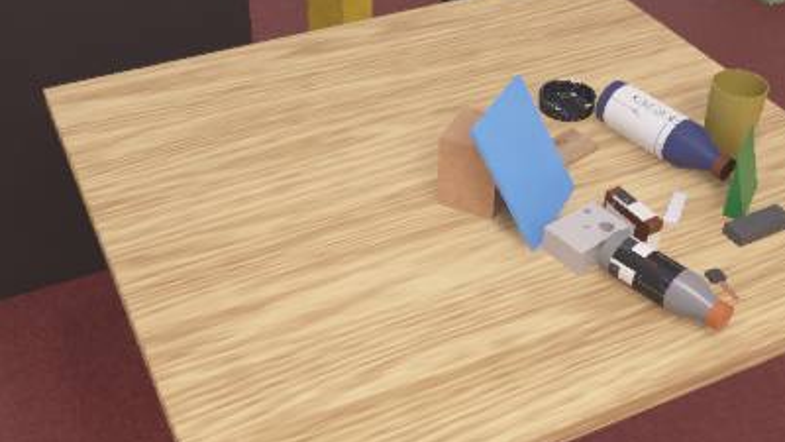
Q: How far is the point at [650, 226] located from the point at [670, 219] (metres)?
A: 0.070m
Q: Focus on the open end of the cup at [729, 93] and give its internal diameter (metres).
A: 0.064m
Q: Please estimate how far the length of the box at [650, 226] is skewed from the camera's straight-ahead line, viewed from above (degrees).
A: 31 degrees
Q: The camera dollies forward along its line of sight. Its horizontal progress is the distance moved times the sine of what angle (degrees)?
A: 51 degrees
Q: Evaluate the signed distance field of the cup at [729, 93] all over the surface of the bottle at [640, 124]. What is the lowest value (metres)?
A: 0.008m
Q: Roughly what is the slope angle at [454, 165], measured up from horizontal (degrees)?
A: 90 degrees
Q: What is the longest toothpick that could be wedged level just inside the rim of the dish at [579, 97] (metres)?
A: 0.069m
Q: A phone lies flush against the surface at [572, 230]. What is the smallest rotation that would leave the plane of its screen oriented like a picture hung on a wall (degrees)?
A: 89 degrees
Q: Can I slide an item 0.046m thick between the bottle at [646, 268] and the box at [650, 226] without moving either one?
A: No
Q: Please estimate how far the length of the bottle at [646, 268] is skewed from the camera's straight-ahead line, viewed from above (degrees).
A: 43 degrees
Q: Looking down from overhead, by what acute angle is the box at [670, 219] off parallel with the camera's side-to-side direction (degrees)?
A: 65 degrees
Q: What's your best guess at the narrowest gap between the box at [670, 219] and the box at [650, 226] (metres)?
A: 0.032m
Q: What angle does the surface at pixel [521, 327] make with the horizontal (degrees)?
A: 0 degrees
